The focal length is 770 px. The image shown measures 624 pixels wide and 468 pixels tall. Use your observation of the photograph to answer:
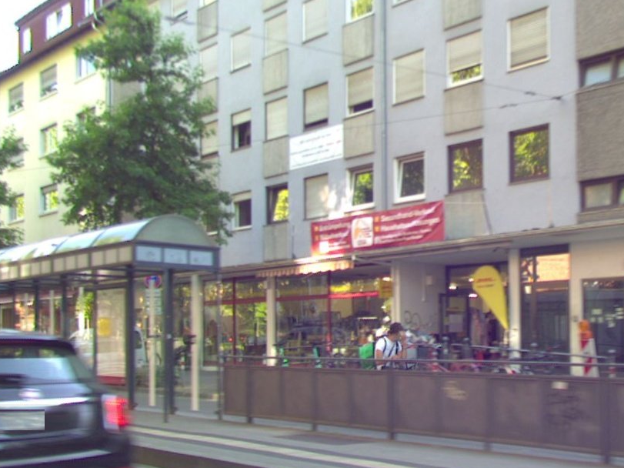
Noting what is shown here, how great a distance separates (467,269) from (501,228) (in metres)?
3.52

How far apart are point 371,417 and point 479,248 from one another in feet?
30.8

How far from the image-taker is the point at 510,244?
1718 cm

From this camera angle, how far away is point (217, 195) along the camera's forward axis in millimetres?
23532

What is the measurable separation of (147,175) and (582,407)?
57.0 ft

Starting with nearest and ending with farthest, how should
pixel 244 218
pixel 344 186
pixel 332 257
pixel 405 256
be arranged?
pixel 405 256, pixel 332 257, pixel 344 186, pixel 244 218

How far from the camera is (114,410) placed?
194 inches

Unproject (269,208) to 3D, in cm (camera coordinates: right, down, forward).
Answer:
(-136, -79, 2662)

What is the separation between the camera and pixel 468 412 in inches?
316

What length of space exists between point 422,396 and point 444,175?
12.6m

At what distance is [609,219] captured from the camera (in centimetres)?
1655

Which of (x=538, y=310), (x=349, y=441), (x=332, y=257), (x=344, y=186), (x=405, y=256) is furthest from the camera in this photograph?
(x=344, y=186)

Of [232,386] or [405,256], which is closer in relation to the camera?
[232,386]

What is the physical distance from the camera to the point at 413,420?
341 inches

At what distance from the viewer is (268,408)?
1071cm

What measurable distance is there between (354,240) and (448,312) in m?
5.71

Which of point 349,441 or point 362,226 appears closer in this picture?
point 349,441

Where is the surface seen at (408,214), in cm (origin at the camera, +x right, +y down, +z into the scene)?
(247, -48, 1946)

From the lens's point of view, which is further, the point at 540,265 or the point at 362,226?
the point at 362,226

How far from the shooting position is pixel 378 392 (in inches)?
360

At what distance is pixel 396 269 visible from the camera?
21.5 m

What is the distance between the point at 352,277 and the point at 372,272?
172 cm

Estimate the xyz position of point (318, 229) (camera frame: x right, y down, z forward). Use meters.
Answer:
(0.24, -0.11, 22.14)
